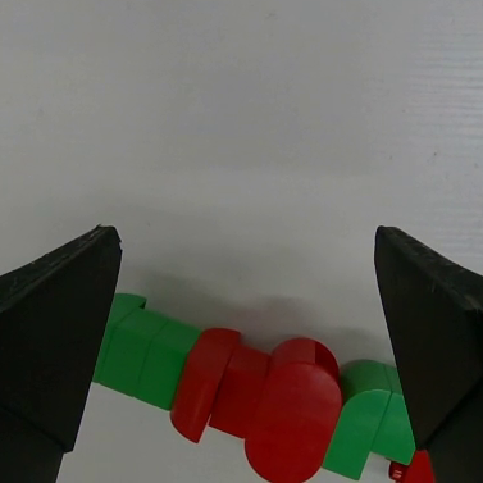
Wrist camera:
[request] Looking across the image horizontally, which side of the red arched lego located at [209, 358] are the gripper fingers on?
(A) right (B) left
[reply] (A) right
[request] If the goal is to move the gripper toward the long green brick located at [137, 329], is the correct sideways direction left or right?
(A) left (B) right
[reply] (A) left
